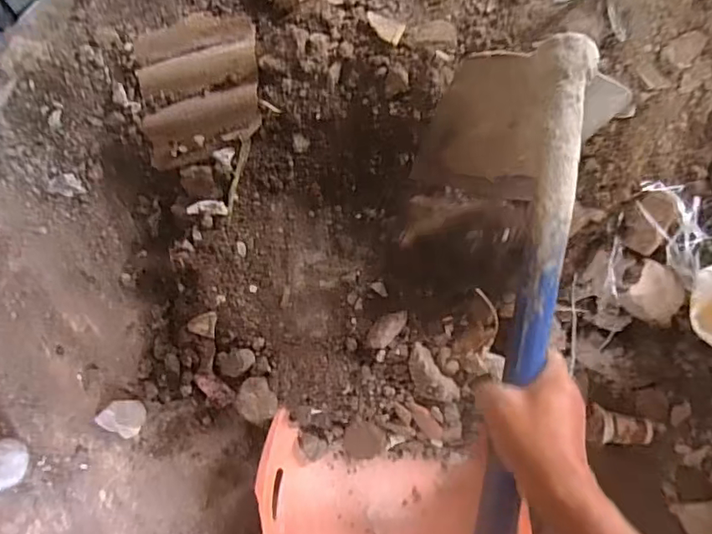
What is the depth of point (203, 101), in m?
0.902
